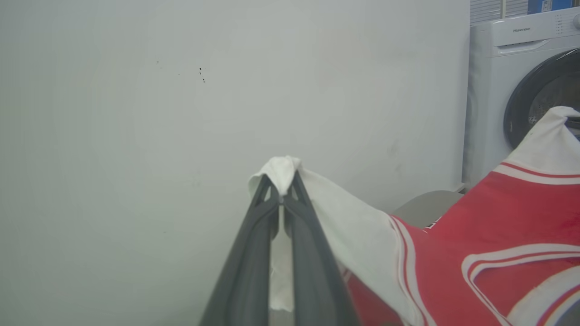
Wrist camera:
Let me know the depth of the white Hisense front-loading washing machine. 797 millimeters
Pixel (194, 178) to pixel (435, 11), how far? 915 millimeters
